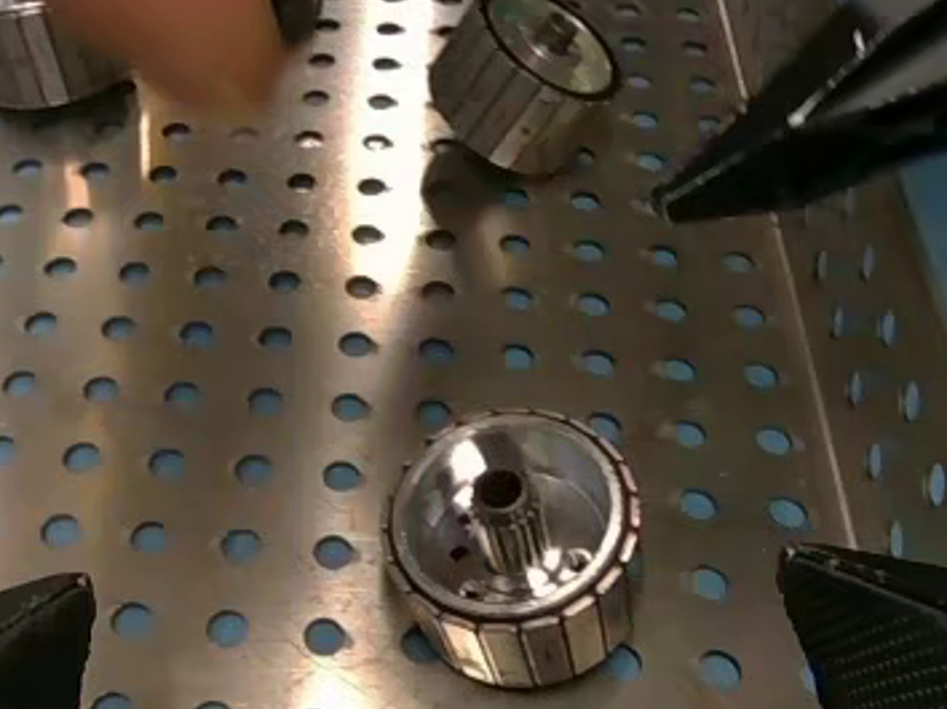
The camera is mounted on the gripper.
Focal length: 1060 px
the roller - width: 3cm
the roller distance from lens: 15cm
